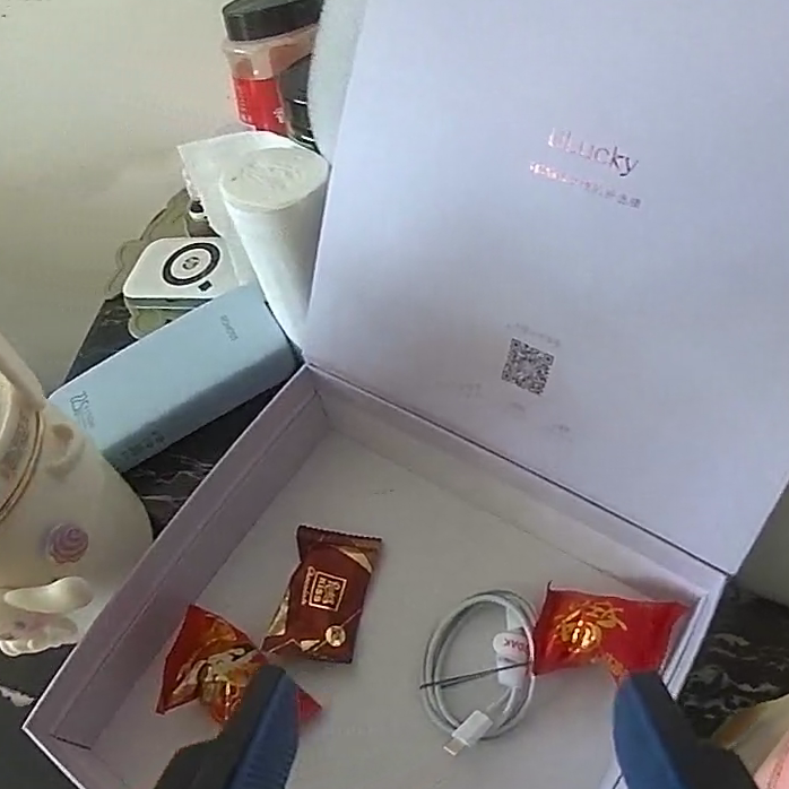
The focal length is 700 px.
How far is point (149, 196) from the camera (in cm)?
49.8
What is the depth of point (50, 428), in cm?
24.6
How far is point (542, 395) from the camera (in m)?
0.268
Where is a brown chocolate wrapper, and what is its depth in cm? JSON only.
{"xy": [322, 606], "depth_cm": 31.0}
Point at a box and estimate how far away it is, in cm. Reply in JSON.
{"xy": [649, 101], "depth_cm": 19.7}
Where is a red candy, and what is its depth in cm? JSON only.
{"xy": [612, 632], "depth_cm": 27.5}
